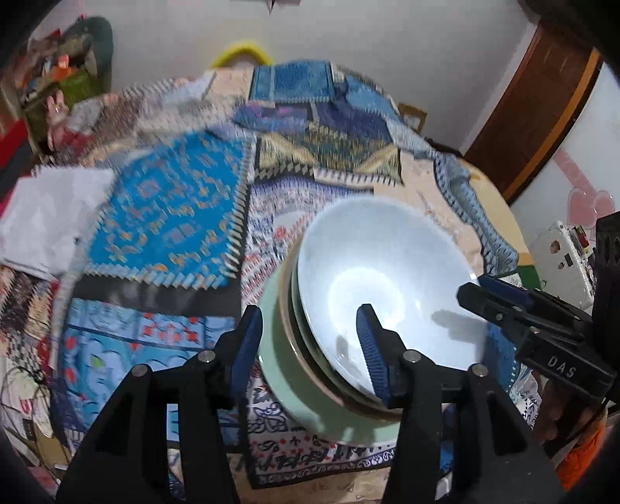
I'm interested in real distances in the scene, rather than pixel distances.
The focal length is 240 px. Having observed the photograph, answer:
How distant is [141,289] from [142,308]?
18 mm

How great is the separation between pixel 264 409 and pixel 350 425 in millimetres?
64

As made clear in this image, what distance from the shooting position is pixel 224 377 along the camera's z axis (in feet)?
0.221

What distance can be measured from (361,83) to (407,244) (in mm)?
726

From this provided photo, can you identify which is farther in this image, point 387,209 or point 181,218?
point 181,218

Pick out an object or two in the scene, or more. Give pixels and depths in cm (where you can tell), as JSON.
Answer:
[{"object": "patchwork cloth", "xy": [167, 217], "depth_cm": 22.8}, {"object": "brown-rimmed dish", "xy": [288, 329]}, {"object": "pale green plate", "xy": [283, 372], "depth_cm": 14.4}]

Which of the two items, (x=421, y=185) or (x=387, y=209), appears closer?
(x=387, y=209)

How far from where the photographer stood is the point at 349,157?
348mm

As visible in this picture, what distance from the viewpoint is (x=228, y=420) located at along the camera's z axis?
0.447 feet

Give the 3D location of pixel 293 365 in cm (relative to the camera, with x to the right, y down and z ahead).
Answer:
(-1.2, 7.8, 14.9)

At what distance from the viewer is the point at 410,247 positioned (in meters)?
0.178

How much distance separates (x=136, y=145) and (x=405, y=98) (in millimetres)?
1820

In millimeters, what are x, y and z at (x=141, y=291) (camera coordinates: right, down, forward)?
(-155, 38, 176)

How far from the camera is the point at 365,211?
16.1 centimetres

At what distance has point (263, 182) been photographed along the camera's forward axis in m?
0.295

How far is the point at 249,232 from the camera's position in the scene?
0.247 m

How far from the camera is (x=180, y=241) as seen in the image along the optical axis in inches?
8.57
